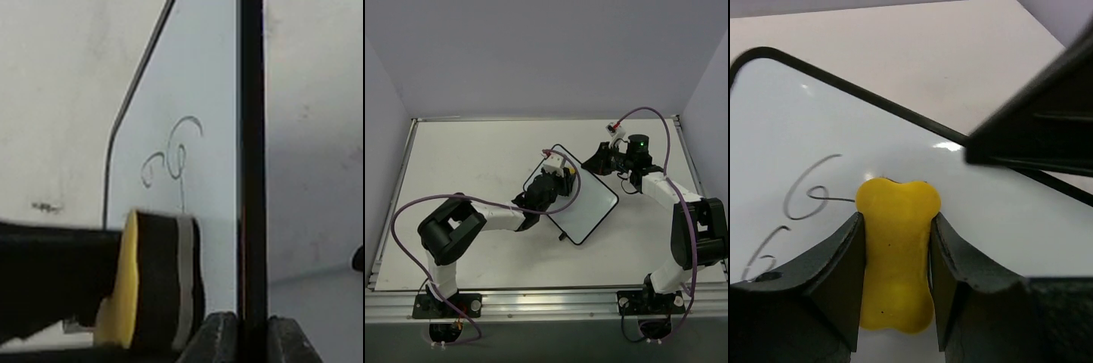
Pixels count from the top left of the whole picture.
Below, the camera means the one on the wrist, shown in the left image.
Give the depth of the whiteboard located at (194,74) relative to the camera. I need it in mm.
I'd say 207 millimetres.
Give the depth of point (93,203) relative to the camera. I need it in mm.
I'd say 402 millimetres.
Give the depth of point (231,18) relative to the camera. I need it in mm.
I'd say 173 millimetres.
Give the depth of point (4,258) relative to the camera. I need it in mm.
I'd say 199 millimetres.
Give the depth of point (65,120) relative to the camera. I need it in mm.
I'd say 440 millimetres.
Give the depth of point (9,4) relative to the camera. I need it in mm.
I'd say 517 millimetres.
